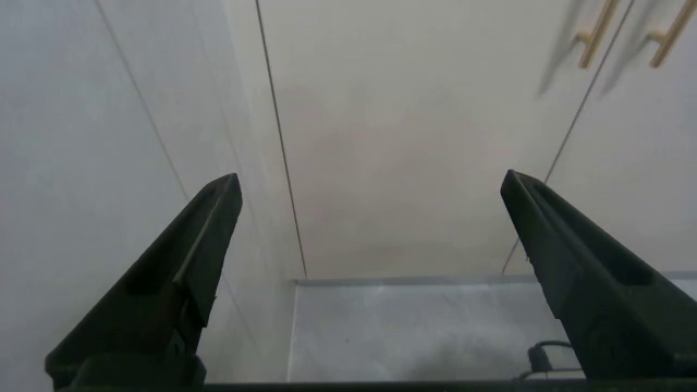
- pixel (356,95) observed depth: 44.4 centimeters
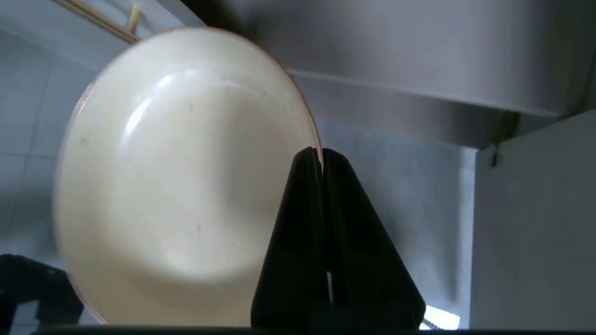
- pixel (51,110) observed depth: 60.2 centimeters
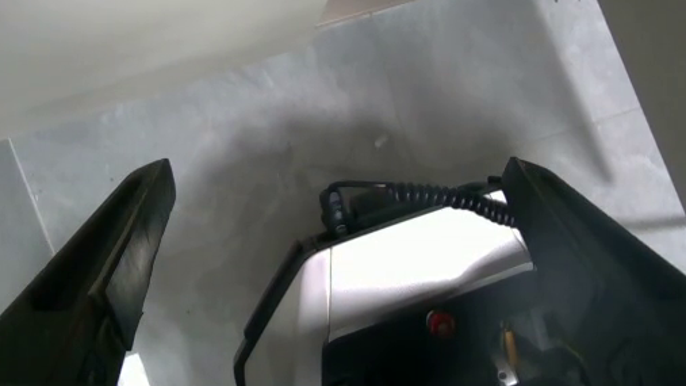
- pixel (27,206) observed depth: 56.6 centimeters
